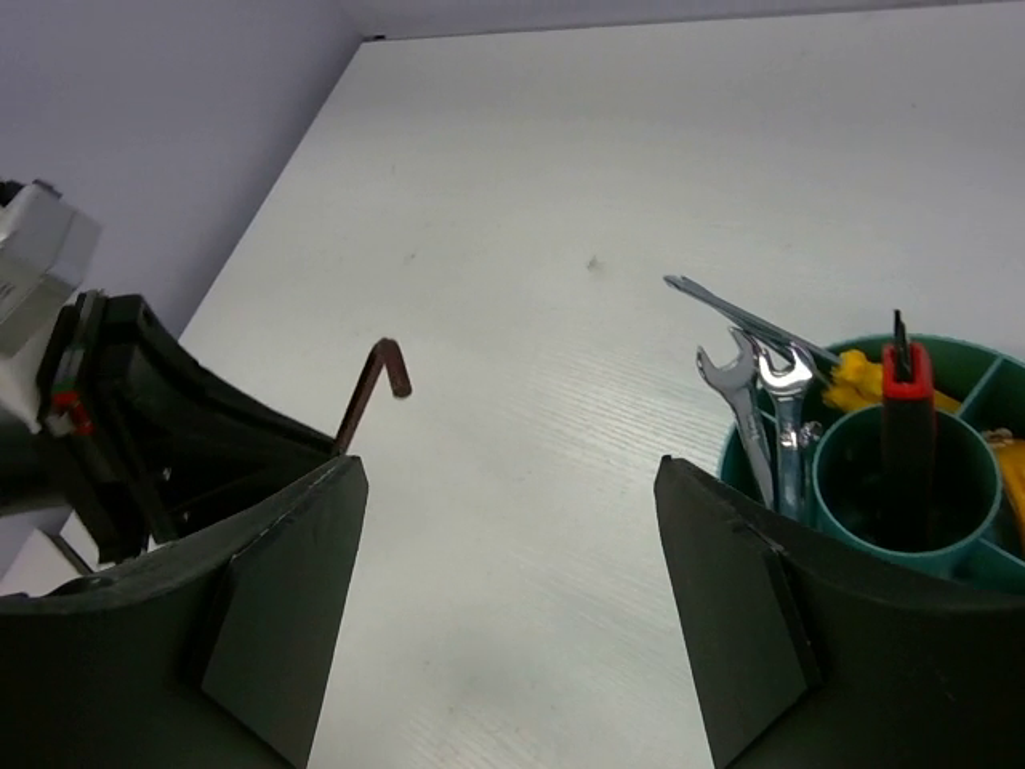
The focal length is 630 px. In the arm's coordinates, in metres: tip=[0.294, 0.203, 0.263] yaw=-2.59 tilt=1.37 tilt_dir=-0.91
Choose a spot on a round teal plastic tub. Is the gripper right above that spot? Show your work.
Round teal plastic tub: pixel (972, 375)
Going straight down, the gripper lands at: (720, 613)
Gap right in the image ≈ 0.136 m
Gap up in the image ≈ 0.081 m
Image right, in the arm's axes = (cos(yaw), sin(yaw)) = (cos(-2.59), sin(-2.59)) = (-0.852, -0.524)
Image up, in the arm's axes = (-sin(yaw), cos(yaw)) = (0.524, -0.852)
Move = gap right · image right + gap up · image up = 0.136 · (-0.852, -0.524) + 0.081 · (0.524, -0.852) = (-0.073, -0.140) m
Target = tip + move = (0.294, 0.203) + (-0.073, -0.140) = (0.221, 0.063) m
Distance to move = √((-0.073)² + (-0.140)²) = 0.158 m
Lined up (within 0.02 m)? 0.158 ≥ 0.02, so no
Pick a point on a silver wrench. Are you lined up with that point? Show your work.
Silver wrench: pixel (731, 380)
Going straight down, the gripper lands at: (720, 613)
Gap right in the image ≈ 0.038 m
Gap up in the image ≈ 0.087 m
Image right, in the arm's axes = (cos(yaw), sin(yaw)) = (cos(-2.59), sin(-2.59)) = (-0.852, -0.524)
Image up, in the arm's axes = (-sin(yaw), cos(yaw)) = (0.524, -0.852)
Move = gap right · image right + gap up · image up = 0.038 · (-0.852, -0.524) + 0.087 · (0.524, -0.852) = (0.013, -0.094) m
Target = tip + move = (0.294, 0.203) + (0.013, -0.094) = (0.307, 0.109) m
Distance to move = √(0.013² + (-0.094)²) = 0.095 m
Lined up (within 0.02 m)? 0.095 ≥ 0.02, so no
